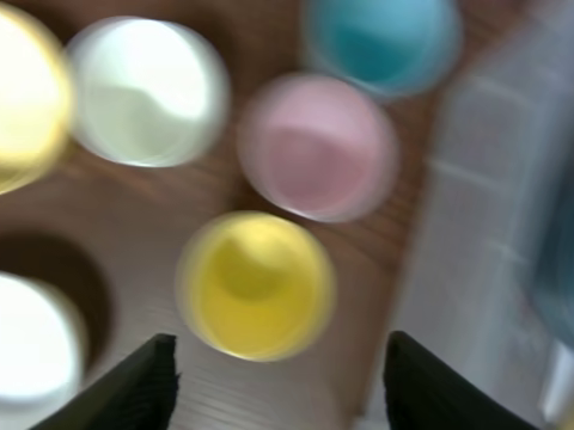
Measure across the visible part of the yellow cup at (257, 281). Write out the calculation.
Physical span ≈ 7.9 cm
Edges: (233, 355), (279, 219)
Span in the image = sqrt((279 - 233)^2 + (355 - 219)^2) = 144 px
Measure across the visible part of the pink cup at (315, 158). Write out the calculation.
Physical span ≈ 7.6 cm
Edges: (295, 213), (344, 84)
Span in the image = sqrt((344 - 295)^2 + (213 - 84)^2) = 138 px
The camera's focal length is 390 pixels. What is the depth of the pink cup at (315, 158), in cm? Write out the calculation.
Depth = focal length * physical span / span in the image = 390 * 7.6 / 138 = 21.5 cm
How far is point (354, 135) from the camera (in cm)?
22.0
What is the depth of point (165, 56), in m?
0.223
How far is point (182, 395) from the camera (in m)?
0.288
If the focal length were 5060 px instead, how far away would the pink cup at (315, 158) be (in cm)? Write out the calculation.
Depth = focal length * physical span / span in the image = 5060 * 7.6 / 138 = 278.7 cm
